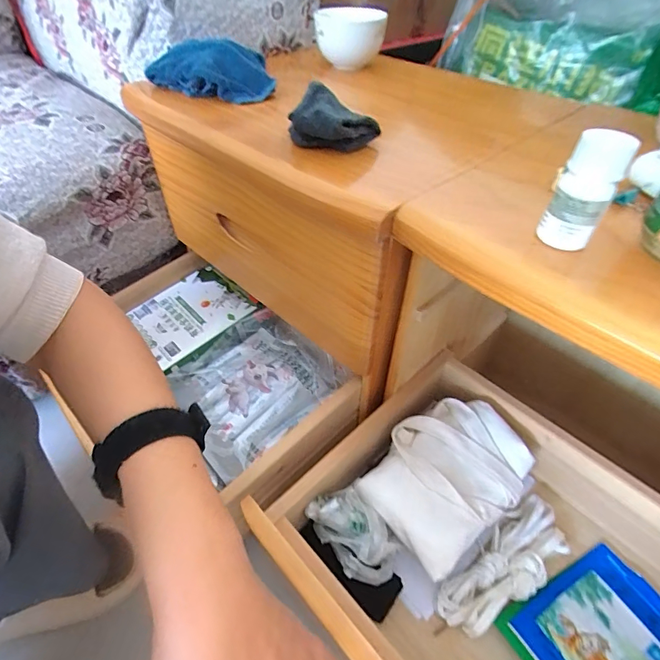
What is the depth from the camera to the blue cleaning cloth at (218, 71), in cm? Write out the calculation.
Opposite edges: (145, 68), (275, 90)
Actual size across the line of sight ~ 15.6 cm
Apparent size = sqrt((275 - 145)**2 + (90 - 68)**2) = 132 px
Focal length ~ 400 px
Depth = focal length * actual size / apparent size = 400 * 15.6 / 132 = 47.3 cm
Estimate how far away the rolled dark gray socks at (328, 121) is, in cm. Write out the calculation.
Opposite edges: (307, 85), (379, 136)
Actual size across the line of sight ~ 8.1 cm
Apparent size = sqrt((379 - 307)**2 + (136 - 85)**2) = 88 px
Depth = focal length * actual size / apparent size = 400 * 8.1 / 88 = 36.8 cm
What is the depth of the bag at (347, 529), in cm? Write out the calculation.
Opposite edges: (318, 496), (384, 584)
Actual size across the line of sight ~ 10.9 cm
Apparent size = sqrt((384 - 318)**2 + (584 - 496)**2) = 110 px
Depth = focal length * actual size / apparent size = 400 * 10.9 / 110 = 39.6 cm
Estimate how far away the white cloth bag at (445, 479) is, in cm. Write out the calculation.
Opposite edges: (392, 531), (504, 420)
Actual size across the line of sight ~ 17.6 cm
Apparent size = sqrt((504 - 392)**2 + (531 - 420)**2) = 158 px
Depth = focal length * actual size / apparent size = 400 * 17.6 / 158 = 44.6 cm
